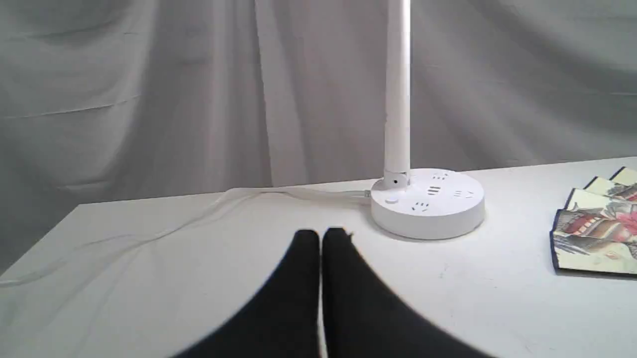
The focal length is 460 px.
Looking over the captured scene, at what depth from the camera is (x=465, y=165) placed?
1.537 m

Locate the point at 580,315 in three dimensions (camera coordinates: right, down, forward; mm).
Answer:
(231, 128, 408)

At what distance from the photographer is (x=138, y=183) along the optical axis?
1.621m

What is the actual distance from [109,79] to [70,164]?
348 millimetres

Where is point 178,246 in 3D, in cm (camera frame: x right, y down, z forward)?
(-18.0, 9.9, 59.6)

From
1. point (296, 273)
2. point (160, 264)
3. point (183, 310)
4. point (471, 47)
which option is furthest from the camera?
point (471, 47)

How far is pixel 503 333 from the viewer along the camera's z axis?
39.8cm

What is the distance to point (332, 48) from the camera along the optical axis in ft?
4.676

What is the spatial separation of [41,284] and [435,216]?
0.472 meters

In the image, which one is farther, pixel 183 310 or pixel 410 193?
pixel 410 193

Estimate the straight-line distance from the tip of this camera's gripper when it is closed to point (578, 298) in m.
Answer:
0.400

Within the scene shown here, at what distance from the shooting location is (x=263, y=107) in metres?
1.486

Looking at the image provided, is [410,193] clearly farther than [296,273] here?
Yes

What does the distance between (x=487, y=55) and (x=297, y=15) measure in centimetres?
60.4

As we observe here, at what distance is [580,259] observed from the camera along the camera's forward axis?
475 mm

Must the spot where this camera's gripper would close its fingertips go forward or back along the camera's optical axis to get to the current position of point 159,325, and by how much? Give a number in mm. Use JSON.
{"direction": "forward", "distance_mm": 334}

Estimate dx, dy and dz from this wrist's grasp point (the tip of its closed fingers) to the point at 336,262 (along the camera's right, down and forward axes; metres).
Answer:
(0.002, -0.013, -0.025)

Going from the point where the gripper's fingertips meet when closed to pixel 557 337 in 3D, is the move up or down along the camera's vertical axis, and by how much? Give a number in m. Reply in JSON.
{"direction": "down", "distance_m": 0.109}

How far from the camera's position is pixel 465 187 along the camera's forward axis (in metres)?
0.602

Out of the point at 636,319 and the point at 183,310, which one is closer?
the point at 636,319

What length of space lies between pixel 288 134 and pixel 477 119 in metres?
0.616

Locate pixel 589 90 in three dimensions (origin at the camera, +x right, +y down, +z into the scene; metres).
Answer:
(0.871, -0.254, 1.483)

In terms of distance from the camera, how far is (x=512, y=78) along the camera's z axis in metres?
1.469

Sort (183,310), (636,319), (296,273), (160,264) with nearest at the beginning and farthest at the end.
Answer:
(296,273)
(636,319)
(183,310)
(160,264)

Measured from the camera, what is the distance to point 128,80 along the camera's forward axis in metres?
1.536

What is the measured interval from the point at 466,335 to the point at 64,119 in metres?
1.592

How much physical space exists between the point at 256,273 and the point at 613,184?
483 mm
